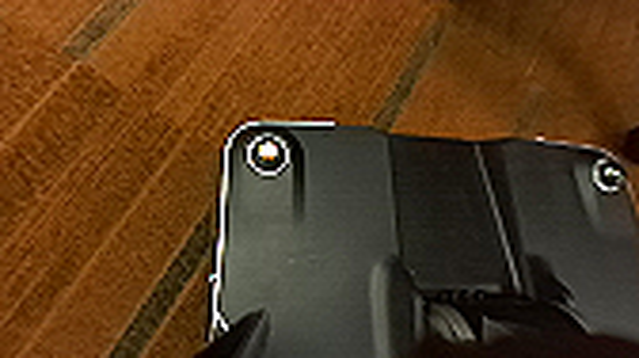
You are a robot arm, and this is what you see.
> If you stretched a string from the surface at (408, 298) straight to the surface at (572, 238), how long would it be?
That's roughly 29.1 cm.
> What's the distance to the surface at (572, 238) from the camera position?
The surface at (572, 238) sits about 50.6 cm away.
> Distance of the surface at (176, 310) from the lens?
I'd say 65.1 cm.
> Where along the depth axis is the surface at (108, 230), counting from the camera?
It's about 65.2 cm away.
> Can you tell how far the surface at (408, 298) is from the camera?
Roughly 40.2 cm.
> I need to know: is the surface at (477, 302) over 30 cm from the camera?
Yes.
